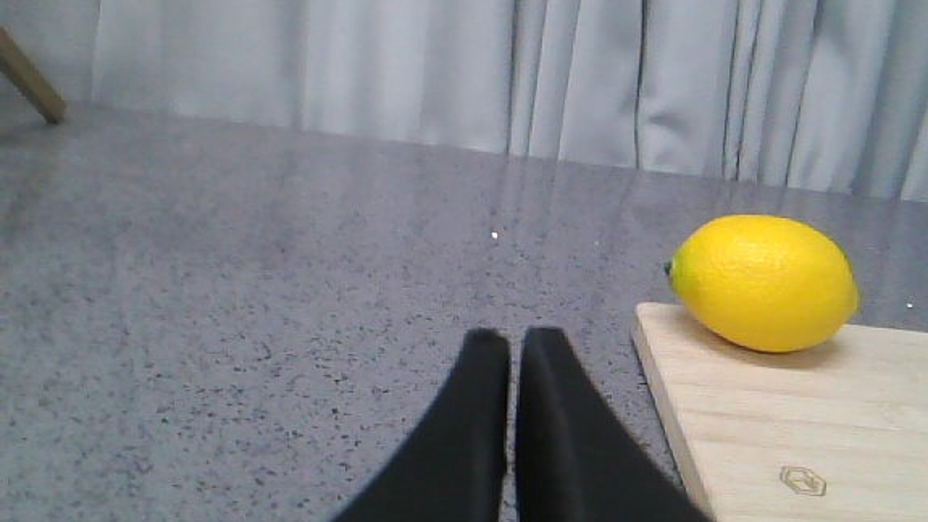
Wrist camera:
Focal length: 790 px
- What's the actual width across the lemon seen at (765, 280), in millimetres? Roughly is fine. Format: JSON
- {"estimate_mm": 75}
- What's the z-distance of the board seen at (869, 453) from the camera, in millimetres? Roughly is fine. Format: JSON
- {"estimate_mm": 322}
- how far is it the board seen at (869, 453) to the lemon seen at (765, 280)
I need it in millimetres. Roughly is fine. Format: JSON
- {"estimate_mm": 80}
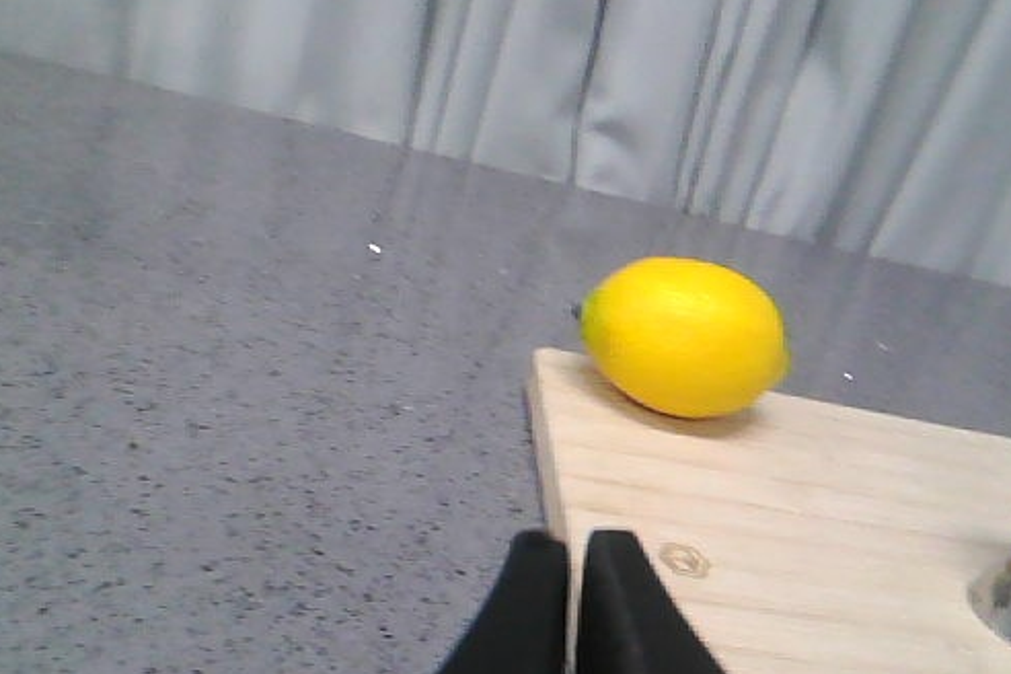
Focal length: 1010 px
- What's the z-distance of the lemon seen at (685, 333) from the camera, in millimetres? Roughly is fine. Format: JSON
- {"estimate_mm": 390}
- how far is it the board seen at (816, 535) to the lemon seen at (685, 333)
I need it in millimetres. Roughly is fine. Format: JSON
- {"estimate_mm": 89}
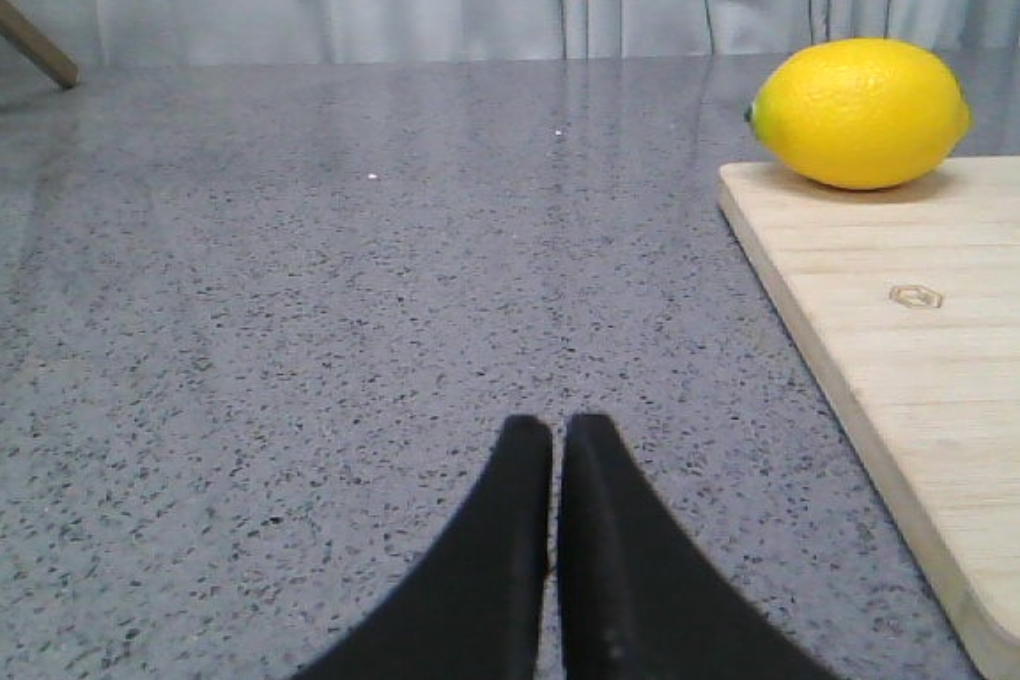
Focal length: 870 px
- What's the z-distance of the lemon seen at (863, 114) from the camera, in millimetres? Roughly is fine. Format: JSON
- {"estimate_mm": 350}
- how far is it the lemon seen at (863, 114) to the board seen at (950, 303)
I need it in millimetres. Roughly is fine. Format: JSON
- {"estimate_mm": 93}
